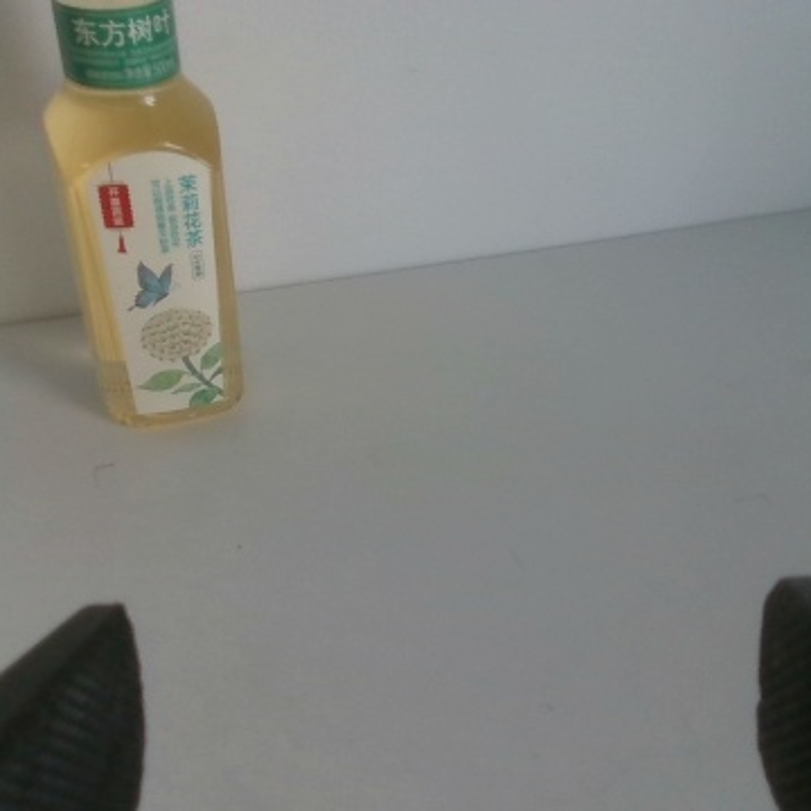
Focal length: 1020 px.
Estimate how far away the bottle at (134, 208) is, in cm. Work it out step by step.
Real span ≈ 5.8 cm
Edge pixels: (70, 222), (224, 189)
Span in the image = √((224 − 70)² + (222 − 189)²) = 157 px
Distance = focal length × real span ÷ span in the image = 1020 × 5.8 ÷ 157 = 37.7 cm
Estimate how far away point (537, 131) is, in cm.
53.5
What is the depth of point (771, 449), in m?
0.471
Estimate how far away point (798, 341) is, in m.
0.548
